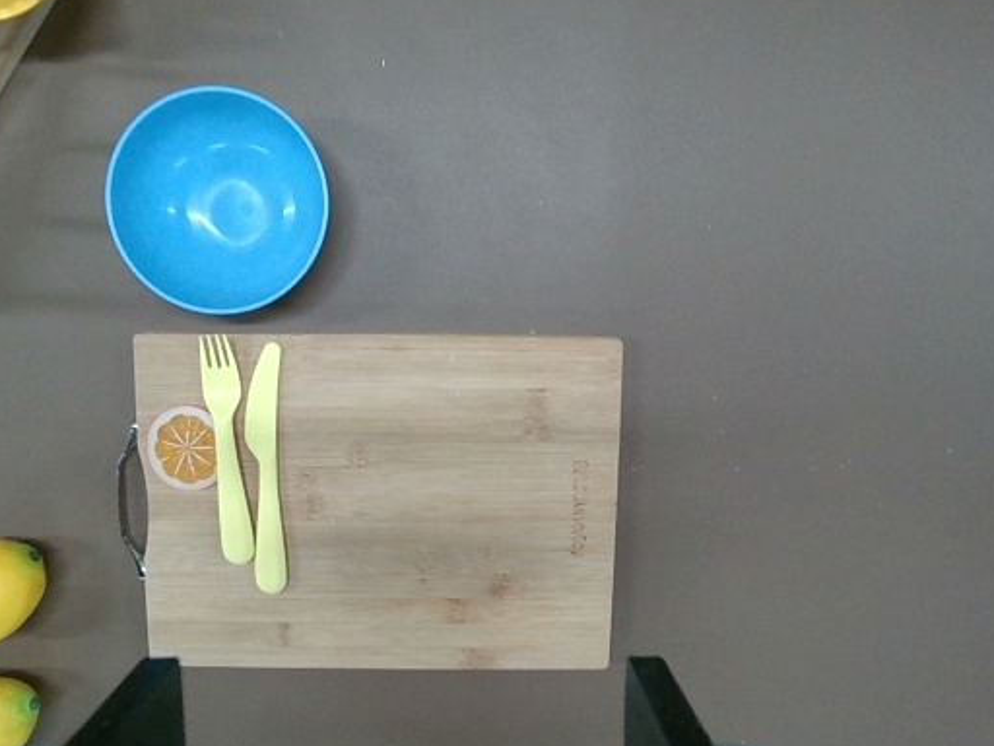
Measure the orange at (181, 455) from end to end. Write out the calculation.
Actual size ~ 5.6 cm
Opposite edges: (181, 406), (181, 488)
Apparent size = 488 - 406 = 82 px
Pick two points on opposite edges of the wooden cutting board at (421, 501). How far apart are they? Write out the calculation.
Actual size ~ 32.0 cm
Opposite edges: (148, 501), (614, 501)
Apparent size = 614 - 148 = 466 px
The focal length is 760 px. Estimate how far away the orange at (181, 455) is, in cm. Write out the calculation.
Distance = focal length * actual size / apparent size = 760 * 5.6 / 82 = 51.9 cm
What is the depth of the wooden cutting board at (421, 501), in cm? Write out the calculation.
Distance = focal length * actual size / apparent size = 760 * 32.0 / 466 = 52.2 cm
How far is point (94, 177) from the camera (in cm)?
49.6
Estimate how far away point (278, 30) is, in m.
0.486
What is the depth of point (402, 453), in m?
0.513
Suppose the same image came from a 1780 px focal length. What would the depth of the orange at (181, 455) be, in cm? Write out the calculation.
Distance = focal length * actual size / apparent size = 1780 * 5.6 / 82 = 121.6 cm
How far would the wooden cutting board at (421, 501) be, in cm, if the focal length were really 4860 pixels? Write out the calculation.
Distance = focal length * actual size / apparent size = 4860 * 32.0 / 466 = 333.7 cm
